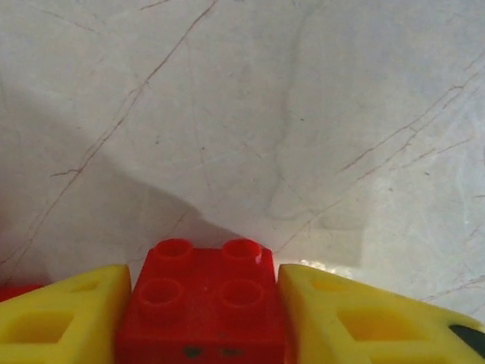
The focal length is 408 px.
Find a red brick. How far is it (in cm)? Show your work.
Position in the image: (204, 307)
Edge pixels: (127, 309), (281, 309)
Span in the image = 281 − 127 = 154 px
Actual span ≈ 3.1 cm
Depth = focal length × actual span / span in the image = 408 × 3.1 / 154 = 8.2 cm
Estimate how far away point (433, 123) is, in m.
0.090
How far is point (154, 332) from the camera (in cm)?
7.5
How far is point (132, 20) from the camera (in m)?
0.090
